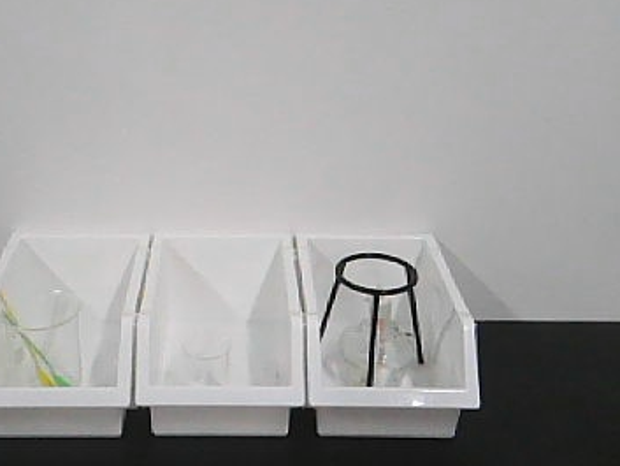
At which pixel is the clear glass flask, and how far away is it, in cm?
(394, 333), 87.7 cm
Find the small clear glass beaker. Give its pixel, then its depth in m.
(208, 352), 0.932 m
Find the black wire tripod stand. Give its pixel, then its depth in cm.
(404, 289), 97.2 cm
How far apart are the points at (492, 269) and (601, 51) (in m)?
0.261
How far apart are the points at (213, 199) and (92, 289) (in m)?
0.173
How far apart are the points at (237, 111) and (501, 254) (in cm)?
34.2
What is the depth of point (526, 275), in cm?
99.1
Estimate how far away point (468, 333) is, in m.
0.798
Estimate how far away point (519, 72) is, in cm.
90.0
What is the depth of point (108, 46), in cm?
88.2
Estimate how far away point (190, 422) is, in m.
0.812
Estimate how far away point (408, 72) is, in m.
0.891
